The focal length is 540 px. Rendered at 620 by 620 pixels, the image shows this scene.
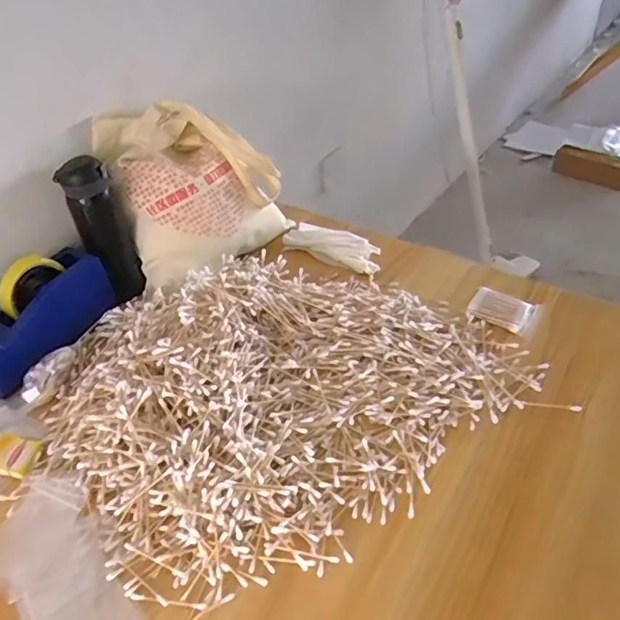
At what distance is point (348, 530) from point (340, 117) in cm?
132.9

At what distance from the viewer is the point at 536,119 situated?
211.2 cm

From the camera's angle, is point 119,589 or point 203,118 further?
point 203,118

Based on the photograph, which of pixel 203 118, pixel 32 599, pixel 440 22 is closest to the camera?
pixel 32 599

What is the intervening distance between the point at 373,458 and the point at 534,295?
391 mm

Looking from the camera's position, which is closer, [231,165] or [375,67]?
[231,165]

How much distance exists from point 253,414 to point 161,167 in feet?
1.234

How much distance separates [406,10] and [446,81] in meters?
0.181

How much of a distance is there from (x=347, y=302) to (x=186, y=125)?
14.20 inches

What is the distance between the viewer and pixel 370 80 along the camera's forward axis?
4.667 feet

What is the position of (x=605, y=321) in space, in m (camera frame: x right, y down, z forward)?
(0.412, 0.017, 0.753)

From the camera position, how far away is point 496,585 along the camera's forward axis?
1.610 ft

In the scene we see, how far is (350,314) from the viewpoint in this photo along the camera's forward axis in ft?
2.350

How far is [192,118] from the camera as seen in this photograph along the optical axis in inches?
31.27

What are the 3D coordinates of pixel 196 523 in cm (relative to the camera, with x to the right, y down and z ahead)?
(-10.7, 20.1, 51.0)

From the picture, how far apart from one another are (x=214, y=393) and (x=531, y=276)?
121.2cm

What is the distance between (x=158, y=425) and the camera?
1.994 feet

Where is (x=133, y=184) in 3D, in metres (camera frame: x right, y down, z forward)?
(-0.247, -0.175, 0.753)

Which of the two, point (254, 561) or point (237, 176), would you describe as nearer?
point (254, 561)

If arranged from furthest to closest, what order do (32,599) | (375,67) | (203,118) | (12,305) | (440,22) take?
(375,67) > (440,22) > (203,118) > (12,305) > (32,599)

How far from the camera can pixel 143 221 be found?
77.5 cm

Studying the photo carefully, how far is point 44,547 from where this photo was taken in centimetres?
53.3

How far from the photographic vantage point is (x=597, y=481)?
22.39 inches
